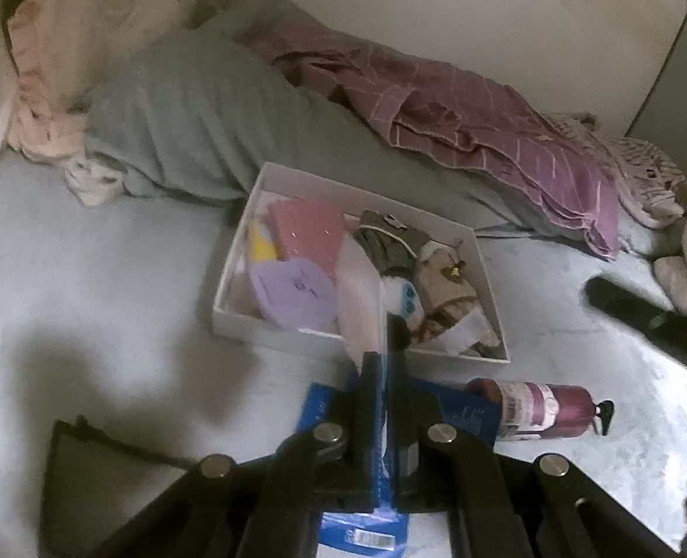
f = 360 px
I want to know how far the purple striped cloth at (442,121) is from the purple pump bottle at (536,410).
38.5 centimeters
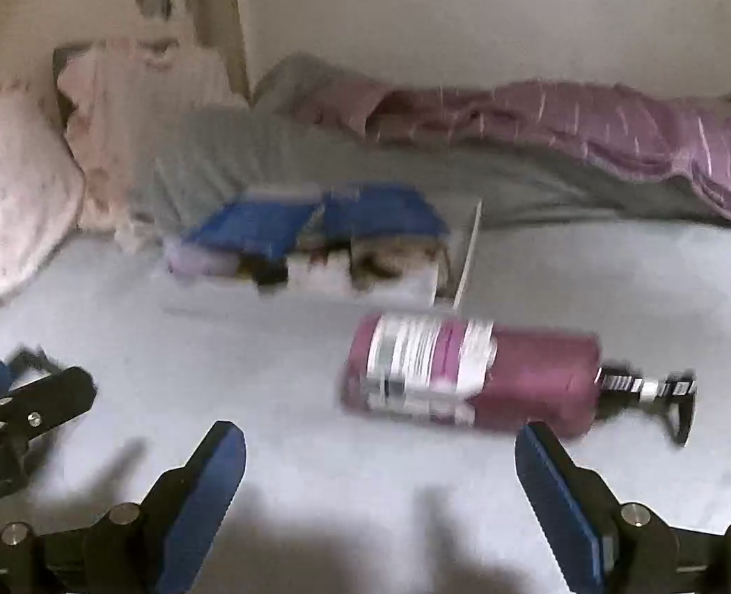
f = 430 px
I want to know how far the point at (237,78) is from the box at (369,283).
120.7 centimeters
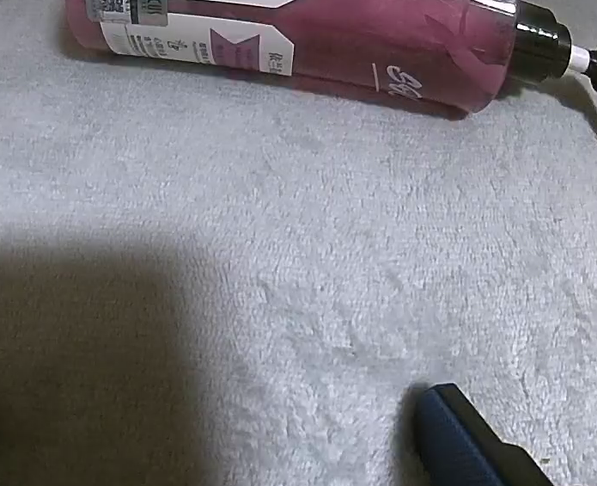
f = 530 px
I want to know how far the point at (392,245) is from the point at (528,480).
6.8 centimeters
